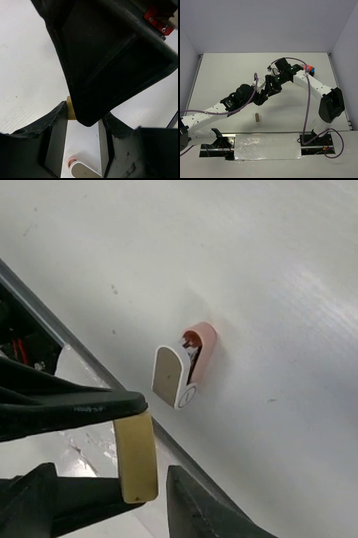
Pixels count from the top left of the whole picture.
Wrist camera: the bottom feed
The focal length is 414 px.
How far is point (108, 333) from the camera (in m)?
0.39
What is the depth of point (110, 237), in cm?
33.3
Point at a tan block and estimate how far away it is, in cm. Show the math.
Pixel: (135, 460)
Edges: (132, 416), (140, 502)
Span in pixels = √((140 - 132)² + (502 - 416)²) = 86 px
Physical span ≈ 3.2 cm
Depth = focal length · physical span / span in pixels = 414 · 3.2 / 86 = 15.4 cm
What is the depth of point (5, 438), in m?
0.13
